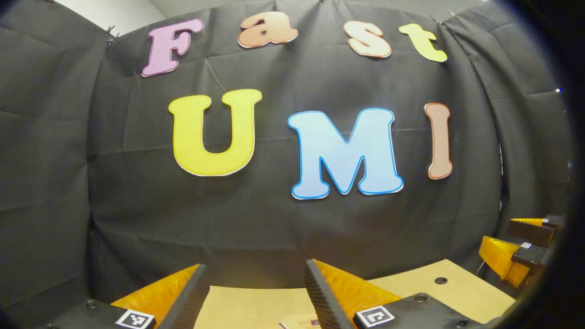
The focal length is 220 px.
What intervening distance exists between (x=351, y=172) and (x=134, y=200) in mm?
850

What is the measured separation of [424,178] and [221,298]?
902 mm

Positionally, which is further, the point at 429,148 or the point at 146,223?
the point at 429,148

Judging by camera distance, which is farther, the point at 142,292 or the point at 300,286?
the point at 300,286

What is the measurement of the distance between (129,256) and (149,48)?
125.8 centimetres

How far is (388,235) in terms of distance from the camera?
0.70m

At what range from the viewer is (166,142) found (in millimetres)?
725

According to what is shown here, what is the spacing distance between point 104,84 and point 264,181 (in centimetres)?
112.1

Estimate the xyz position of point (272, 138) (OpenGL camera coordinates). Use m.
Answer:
(-0.069, 0.106, -0.748)

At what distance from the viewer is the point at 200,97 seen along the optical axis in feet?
2.54

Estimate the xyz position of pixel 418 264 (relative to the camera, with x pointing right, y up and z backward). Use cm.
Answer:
(56.5, -46.5, -69.9)

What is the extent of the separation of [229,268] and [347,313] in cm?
72.9

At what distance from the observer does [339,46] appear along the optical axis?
0.84m

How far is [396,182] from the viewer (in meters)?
0.72

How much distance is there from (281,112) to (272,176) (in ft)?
0.88

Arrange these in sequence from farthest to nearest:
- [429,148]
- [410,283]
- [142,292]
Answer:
1. [429,148]
2. [410,283]
3. [142,292]

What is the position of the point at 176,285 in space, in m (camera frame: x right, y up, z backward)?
(-0.068, -0.086, -0.097)

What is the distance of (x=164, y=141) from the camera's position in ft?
2.38

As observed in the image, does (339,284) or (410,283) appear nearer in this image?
(339,284)

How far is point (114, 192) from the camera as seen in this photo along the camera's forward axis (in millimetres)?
674

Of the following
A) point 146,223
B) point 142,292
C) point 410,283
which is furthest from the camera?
point 146,223

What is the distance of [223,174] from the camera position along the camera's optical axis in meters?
0.72

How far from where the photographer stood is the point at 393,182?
719 millimetres
